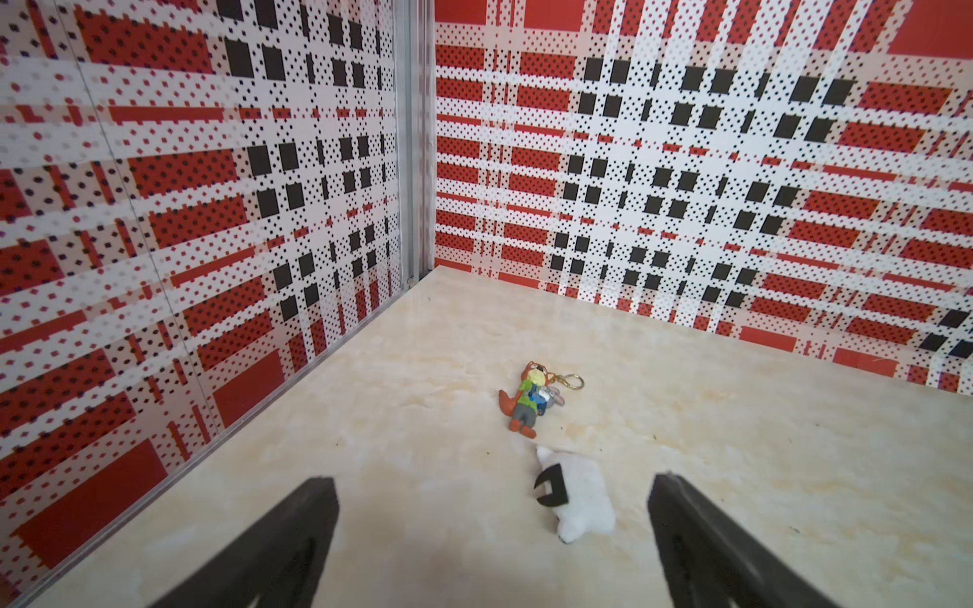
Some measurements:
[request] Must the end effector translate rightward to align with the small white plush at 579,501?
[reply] yes
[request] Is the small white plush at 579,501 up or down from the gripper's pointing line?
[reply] down
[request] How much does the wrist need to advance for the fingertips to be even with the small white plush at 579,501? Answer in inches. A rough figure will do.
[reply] 3
